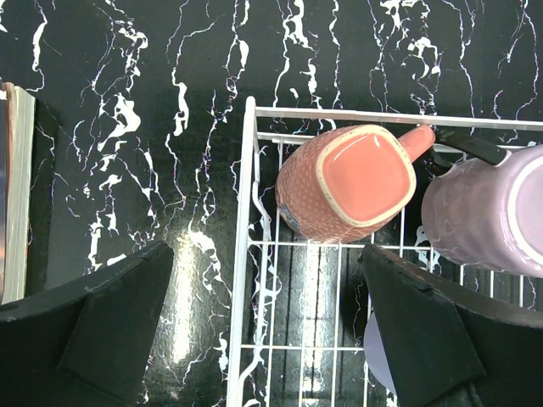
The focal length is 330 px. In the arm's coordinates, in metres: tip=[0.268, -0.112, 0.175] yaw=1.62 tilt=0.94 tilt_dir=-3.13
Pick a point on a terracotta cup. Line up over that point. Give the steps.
Terracotta cup: pixel (349, 180)
Spot straight below the gripper: (261, 239)
Error right in the image ~ 0.042 m
Error up in the image ~ 0.034 m
Image right, in the arm's axes = (cos(yaw), sin(yaw)) = (cos(1.62), sin(1.62)) = (-0.049, 0.999)
Image up, in the arm's axes = (-sin(yaw), cos(yaw)) = (-0.999, -0.049)
Move = error right * image right + error up * image up = 0.042 * (-0.049, 0.999) + 0.034 * (-0.999, -0.049) = (-0.036, 0.040) m
New position = tip + move = (0.268, -0.112) + (-0.036, 0.040) = (0.232, -0.072) m
Length of the move = sqrt((-0.036)**2 + 0.040**2) = 0.054 m
Lined up to begin with (within 0.02 m)? 0.054 >= 0.02, so no
